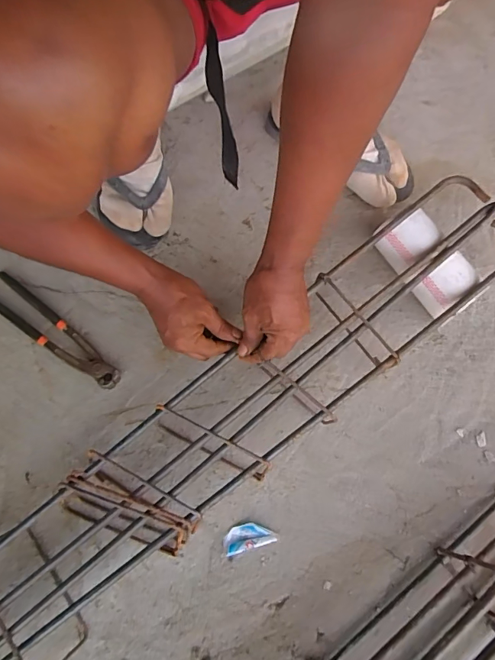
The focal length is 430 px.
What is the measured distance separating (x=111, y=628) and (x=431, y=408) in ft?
1.507

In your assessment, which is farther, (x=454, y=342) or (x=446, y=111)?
(x=446, y=111)

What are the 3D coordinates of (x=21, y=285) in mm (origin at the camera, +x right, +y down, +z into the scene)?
(-311, -61, 585)

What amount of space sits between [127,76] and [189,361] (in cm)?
38.3

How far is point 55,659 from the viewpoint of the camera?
1.524ft

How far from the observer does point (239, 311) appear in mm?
592

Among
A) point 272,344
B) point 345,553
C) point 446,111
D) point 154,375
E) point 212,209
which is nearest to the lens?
point 272,344

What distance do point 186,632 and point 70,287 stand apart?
44.9cm

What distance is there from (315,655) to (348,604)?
0.205 ft

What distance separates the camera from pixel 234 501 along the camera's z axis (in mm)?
512

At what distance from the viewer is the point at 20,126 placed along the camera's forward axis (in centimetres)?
19.5

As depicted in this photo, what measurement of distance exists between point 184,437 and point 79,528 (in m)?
0.158

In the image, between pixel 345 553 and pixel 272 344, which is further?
pixel 345 553

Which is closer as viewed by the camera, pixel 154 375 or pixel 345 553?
pixel 345 553

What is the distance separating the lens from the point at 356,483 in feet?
1.716

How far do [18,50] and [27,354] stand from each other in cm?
46.0

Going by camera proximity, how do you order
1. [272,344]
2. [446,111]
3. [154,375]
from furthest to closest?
[446,111]
[154,375]
[272,344]

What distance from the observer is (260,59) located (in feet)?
2.300

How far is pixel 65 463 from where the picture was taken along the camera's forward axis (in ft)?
1.702

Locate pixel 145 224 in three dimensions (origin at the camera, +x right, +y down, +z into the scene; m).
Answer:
(-0.144, -0.148, 0.600)

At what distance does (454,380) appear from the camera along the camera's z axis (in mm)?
569

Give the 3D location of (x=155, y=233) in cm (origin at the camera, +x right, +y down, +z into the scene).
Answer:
(-13.1, -13.7, 60.5)

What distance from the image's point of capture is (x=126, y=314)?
584mm
